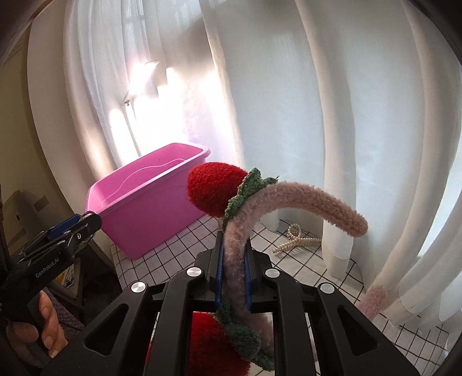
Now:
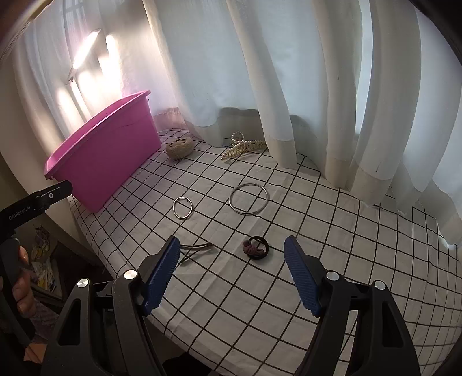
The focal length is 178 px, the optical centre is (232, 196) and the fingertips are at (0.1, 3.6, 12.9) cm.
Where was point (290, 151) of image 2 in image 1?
[342, 266]
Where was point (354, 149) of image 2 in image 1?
[400, 282]
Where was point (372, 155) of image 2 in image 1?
[413, 295]
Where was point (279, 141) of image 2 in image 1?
[335, 257]
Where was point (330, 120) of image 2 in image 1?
[391, 259]
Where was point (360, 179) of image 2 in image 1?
[396, 307]
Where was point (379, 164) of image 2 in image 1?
[416, 304]
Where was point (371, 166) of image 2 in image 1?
[409, 303]
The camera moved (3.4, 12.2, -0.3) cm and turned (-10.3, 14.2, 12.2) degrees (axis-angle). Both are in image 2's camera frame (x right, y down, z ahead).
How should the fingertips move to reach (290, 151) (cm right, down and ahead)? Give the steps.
In image 1: (342, 266)
Lens distortion: too large to triangulate
Depth ≈ 31.2 cm
Right of the camera ≈ 11.0 cm
Down from the camera ≈ -8.4 cm
Offset = (right, down, depth) - fingertips = (11.0, -8.4, 31.2) - (0.1, 3.6, 12.9) = (10.9, -12.0, 18.3) cm
Between the fingers? no
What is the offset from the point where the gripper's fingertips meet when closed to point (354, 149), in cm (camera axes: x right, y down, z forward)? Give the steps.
In image 1: (400, 282)
Lens distortion: too large to triangulate
Depth ≈ 23.3 cm
Right of the camera ≈ 20.0 cm
Down from the camera ≈ -7.8 cm
Offset = (right, down, depth) - fingertips = (20.0, -7.8, 23.3) - (0.1, 3.6, 12.9) = (19.9, -11.4, 10.4) cm
Between the fingers? no
